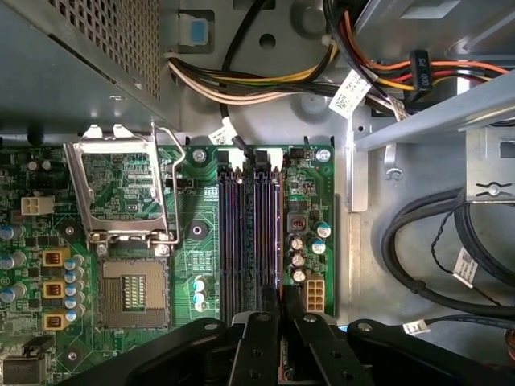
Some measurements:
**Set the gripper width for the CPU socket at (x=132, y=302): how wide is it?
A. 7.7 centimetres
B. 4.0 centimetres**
B

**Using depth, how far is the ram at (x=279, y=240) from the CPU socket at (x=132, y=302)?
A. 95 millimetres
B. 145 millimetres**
A

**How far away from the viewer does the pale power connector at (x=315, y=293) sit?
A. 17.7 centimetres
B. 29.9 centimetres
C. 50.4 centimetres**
A

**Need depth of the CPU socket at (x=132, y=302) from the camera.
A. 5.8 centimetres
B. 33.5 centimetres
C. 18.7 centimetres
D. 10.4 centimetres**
C

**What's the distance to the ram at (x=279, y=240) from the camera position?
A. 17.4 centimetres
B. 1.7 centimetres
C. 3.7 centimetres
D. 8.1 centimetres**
A

